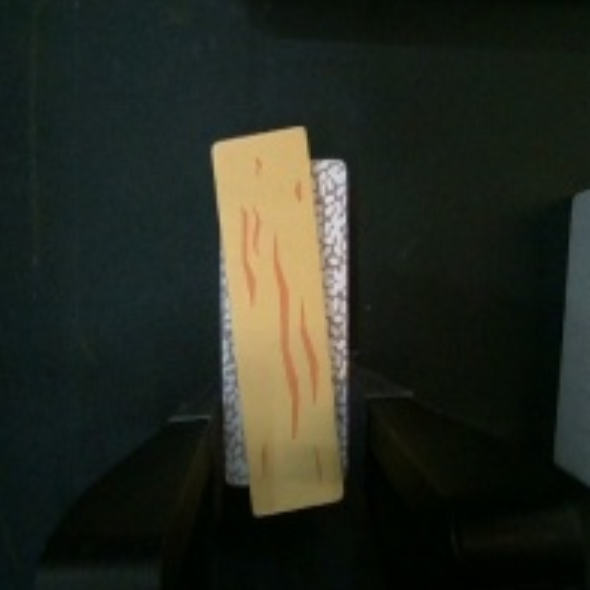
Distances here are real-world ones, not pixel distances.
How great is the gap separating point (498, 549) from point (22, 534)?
0.146m

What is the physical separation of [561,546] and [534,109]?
0.111m

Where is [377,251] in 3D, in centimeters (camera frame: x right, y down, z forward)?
(2.6, -1.0, 14.9)

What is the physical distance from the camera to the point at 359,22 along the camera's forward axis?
148 mm

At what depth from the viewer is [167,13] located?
0.146 metres

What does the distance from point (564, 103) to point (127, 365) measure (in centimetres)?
14.9

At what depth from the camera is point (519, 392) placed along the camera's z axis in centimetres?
15.1

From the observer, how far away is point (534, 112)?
15.0 cm

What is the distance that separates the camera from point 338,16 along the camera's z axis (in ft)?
0.484

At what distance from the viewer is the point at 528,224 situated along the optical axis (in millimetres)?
150

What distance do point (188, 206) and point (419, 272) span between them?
0.074 m

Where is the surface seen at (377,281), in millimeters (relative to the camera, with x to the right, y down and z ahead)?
(26, -3, 149)

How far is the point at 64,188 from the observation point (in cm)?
14.6

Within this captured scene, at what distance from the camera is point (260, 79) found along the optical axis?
0.483ft

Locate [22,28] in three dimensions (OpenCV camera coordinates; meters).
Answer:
(-0.085, -0.062, 0.145)

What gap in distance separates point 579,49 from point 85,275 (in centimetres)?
16.2

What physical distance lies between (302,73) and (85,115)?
0.224 ft

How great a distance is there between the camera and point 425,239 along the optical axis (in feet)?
0.490
